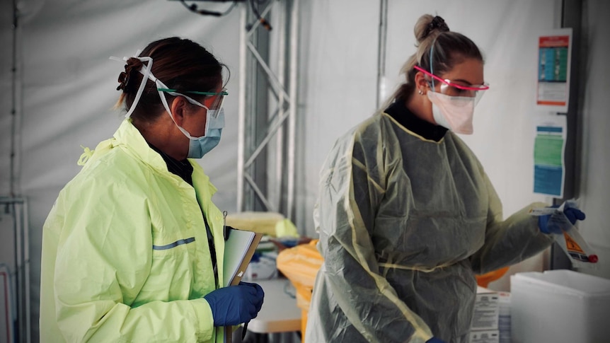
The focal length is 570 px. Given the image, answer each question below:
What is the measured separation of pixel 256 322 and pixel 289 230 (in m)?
1.42

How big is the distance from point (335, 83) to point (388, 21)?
724mm

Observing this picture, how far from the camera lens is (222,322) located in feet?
3.41

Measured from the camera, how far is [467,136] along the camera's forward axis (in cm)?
214

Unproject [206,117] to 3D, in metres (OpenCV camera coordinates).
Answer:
(-0.20, -0.11, 1.16)

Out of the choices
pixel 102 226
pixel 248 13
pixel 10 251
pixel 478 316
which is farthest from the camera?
pixel 248 13

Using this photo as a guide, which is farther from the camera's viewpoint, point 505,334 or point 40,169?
point 40,169

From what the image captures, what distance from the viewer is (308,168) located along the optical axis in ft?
12.4

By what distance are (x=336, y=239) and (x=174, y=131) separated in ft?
1.53

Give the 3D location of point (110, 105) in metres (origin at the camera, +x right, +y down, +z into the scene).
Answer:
(-1.24, -0.42, 3.63)

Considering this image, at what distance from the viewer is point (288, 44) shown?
417 centimetres

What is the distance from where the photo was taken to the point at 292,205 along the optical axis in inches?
157

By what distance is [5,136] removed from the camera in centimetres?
335

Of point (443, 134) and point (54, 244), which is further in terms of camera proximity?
point (443, 134)

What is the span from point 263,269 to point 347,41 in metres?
1.31

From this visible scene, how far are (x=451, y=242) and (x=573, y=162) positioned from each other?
21.0 inches

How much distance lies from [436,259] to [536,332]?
1.41ft

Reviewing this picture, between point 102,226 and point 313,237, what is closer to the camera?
point 102,226

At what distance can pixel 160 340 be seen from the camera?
94cm

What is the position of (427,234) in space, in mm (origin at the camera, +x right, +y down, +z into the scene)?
(300, 154, 1397)

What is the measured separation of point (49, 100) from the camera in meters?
3.46

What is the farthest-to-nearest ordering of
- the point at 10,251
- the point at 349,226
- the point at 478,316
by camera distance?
the point at 10,251, the point at 478,316, the point at 349,226

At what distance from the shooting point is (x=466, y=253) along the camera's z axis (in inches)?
57.6
